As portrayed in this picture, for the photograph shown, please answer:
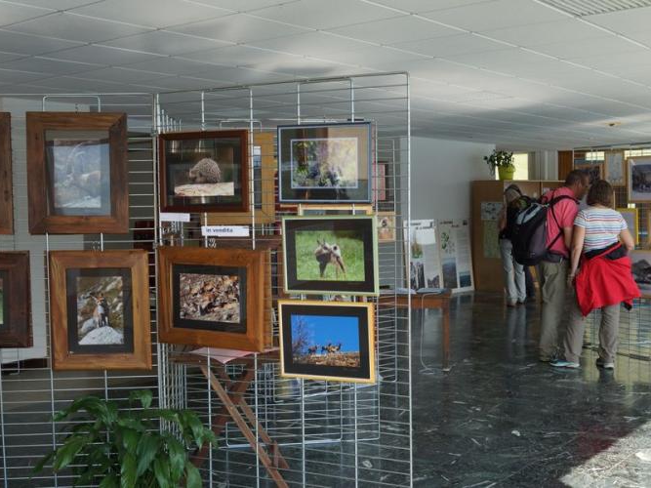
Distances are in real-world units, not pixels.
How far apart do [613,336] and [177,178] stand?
4.86 metres

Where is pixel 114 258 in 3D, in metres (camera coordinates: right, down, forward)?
(-0.98, 0.07, 3.52)

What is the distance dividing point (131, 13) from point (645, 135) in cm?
1049

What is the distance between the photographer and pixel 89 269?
355 cm

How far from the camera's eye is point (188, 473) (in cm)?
325

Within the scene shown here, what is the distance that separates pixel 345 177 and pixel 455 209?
10018 millimetres

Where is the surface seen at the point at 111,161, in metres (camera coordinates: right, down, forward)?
(-0.99, -0.38, 3.51)

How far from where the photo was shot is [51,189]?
3503 mm

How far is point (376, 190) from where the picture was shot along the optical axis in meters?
3.82

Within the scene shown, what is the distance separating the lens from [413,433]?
5047 millimetres

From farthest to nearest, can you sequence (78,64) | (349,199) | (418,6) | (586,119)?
(586,119), (78,64), (418,6), (349,199)

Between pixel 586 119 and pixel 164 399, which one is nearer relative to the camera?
pixel 164 399

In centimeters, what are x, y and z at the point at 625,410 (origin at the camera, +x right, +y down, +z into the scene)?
(224, 124, 564)

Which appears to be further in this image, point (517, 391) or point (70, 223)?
point (517, 391)

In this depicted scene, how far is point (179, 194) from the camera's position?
11.9ft

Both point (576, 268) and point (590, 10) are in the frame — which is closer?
point (590, 10)

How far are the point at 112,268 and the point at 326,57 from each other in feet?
9.00

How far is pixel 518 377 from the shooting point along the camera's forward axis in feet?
22.0

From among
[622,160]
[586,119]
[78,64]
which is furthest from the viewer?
[586,119]

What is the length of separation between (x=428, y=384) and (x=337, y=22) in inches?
130

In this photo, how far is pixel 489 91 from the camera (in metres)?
7.47

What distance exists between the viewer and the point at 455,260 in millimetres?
12867

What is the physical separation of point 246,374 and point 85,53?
2.76 metres
